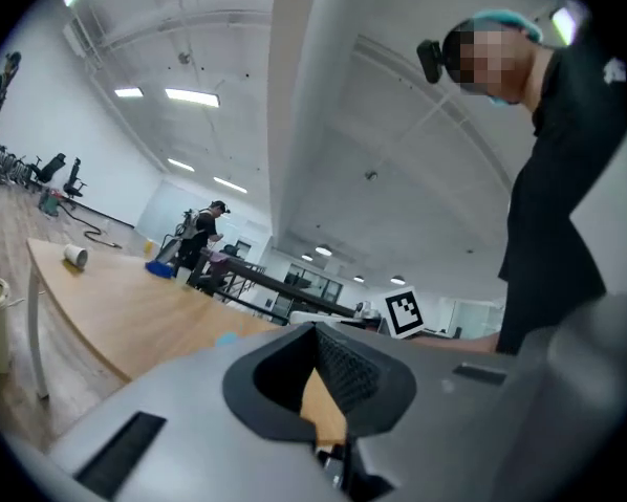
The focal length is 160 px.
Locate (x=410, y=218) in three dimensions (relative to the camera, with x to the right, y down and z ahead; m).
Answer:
(2.604, -0.852, 3.822)

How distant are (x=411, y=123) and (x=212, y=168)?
651.5 cm

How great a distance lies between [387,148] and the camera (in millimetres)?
2378

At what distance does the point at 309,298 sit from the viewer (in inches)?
44.24

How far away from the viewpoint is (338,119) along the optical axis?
7.154ft

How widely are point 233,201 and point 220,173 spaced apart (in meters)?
1.320

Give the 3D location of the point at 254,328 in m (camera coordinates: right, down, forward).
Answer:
(-0.312, 0.416, 0.767)

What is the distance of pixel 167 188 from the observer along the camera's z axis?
4.568 meters

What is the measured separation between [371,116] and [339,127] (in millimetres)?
600

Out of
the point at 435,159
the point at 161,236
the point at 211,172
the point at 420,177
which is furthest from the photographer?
the point at 211,172

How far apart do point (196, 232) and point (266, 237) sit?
4068mm

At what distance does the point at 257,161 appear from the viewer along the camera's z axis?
418.0 centimetres

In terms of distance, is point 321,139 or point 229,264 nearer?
point 229,264

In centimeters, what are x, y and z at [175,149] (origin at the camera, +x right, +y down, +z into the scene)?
(-527.9, -385.8, 416.7)

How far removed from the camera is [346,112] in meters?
2.009

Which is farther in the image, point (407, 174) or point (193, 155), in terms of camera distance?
point (193, 155)

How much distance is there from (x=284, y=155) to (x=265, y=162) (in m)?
3.273

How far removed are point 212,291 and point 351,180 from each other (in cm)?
352.7

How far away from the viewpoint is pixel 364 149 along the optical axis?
2570 mm

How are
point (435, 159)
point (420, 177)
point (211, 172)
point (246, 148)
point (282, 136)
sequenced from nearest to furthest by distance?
point (282, 136) < point (435, 159) < point (420, 177) < point (246, 148) < point (211, 172)

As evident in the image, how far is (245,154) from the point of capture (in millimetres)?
3970

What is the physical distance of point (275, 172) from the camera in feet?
5.946

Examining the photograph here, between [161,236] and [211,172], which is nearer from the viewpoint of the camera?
[161,236]
